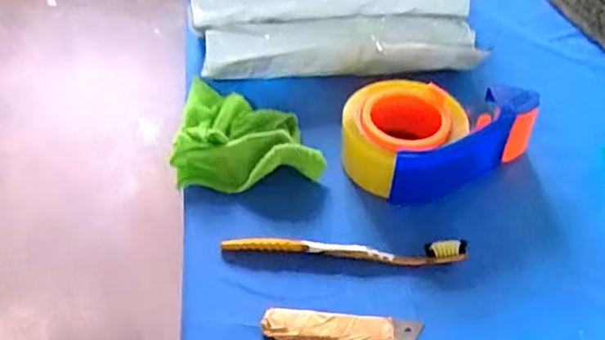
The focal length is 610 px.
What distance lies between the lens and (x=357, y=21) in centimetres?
59.9

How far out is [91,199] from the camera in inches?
53.33

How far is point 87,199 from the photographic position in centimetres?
135.3

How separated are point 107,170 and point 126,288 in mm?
381

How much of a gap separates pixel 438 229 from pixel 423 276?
41mm

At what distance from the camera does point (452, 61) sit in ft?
1.97

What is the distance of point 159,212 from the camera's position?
1295 millimetres

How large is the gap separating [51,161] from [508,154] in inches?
46.23

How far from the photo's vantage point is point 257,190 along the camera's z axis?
0.51 meters

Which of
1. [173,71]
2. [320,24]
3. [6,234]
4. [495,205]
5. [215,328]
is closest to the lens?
[215,328]

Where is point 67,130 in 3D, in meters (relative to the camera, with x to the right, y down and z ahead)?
(-0.562, -0.095, 1.461)

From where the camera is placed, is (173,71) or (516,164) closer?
(516,164)

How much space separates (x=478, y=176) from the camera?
525mm

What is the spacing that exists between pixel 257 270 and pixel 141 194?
0.96m

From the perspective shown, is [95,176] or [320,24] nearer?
[320,24]

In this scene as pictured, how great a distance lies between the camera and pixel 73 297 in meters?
1.14

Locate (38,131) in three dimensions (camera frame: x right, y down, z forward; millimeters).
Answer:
(-637, -94, 1473)

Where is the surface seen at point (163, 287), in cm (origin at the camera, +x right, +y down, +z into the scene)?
(-25.3, 21.3, 110.9)

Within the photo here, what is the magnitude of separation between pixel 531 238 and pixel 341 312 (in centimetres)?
16.7

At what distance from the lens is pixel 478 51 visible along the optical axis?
0.59 metres

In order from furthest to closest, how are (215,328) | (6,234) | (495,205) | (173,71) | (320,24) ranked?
(173,71) → (6,234) → (320,24) → (495,205) → (215,328)

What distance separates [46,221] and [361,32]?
3.201 ft
